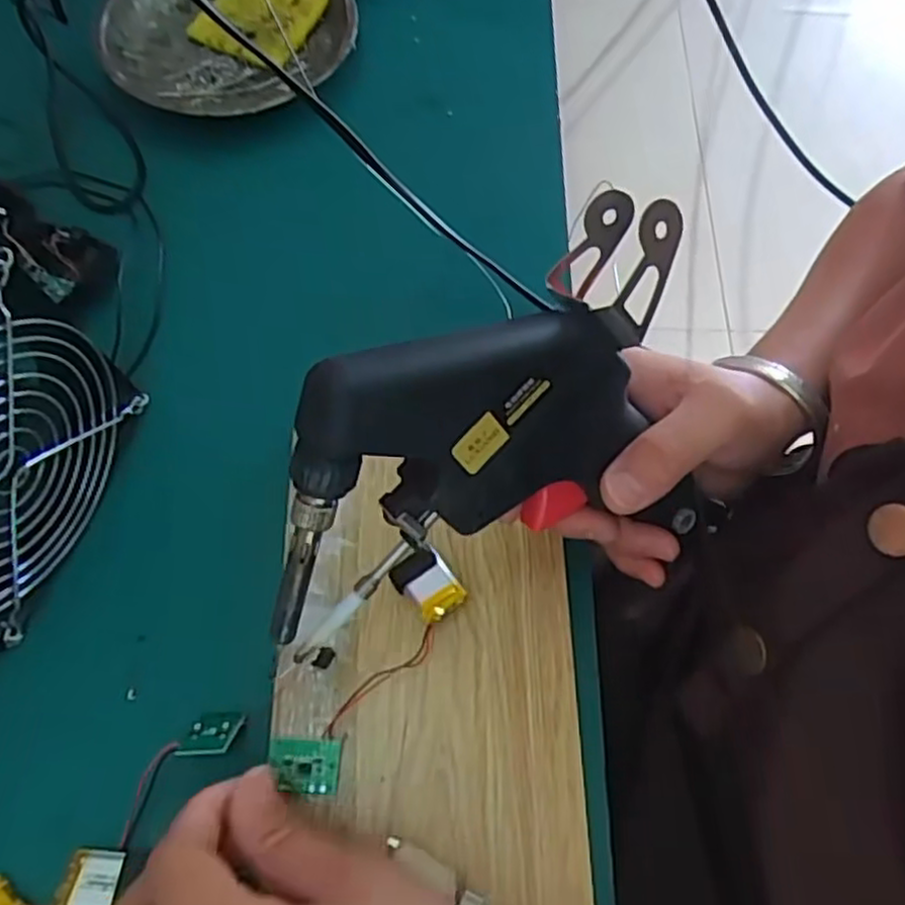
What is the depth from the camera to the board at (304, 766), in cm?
28.2
